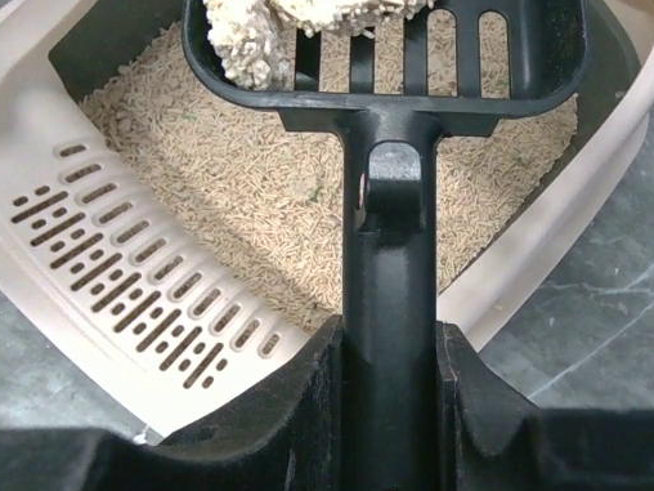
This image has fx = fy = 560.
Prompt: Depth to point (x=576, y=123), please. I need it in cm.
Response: 36.3cm.

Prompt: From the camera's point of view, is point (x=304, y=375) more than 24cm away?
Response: Nope.

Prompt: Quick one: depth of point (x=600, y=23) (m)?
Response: 0.324m.

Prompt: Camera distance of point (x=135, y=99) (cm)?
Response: 35.1cm.

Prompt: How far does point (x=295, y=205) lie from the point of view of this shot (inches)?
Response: 13.6in.

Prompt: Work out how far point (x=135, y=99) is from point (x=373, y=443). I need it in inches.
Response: 11.5in.

